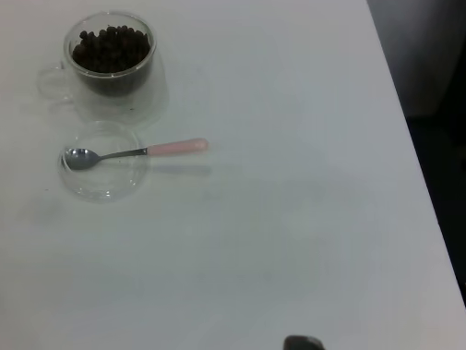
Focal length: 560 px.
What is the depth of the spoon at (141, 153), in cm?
55.6
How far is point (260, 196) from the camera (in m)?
0.537
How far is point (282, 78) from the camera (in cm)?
60.6
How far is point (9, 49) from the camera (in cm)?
63.4
